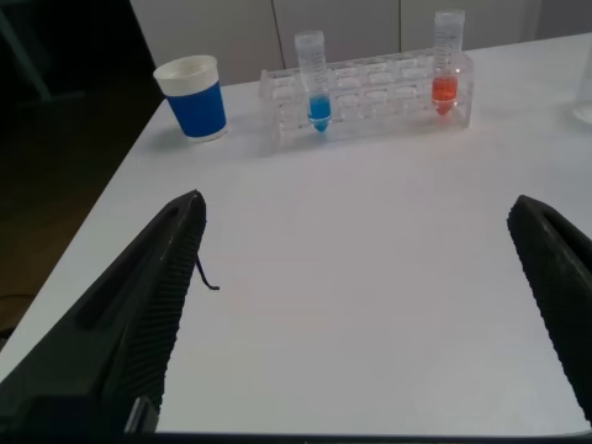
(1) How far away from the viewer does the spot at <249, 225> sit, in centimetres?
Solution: The depth of the spot at <249, 225> is 38.9 cm.
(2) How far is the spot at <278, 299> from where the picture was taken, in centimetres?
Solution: The spot at <278, 299> appears at a camera distance of 31.5 cm.
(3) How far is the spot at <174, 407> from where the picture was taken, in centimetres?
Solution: In camera coordinates, the spot at <174, 407> has a depth of 26.5 cm.
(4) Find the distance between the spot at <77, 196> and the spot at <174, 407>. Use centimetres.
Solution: distance from the spot at <77, 196> to the spot at <174, 407> is roughly 204.4 cm
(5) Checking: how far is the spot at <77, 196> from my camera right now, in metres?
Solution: The spot at <77, 196> lies at roughly 2.029 m from the camera.
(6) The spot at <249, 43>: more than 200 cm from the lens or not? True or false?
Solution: false
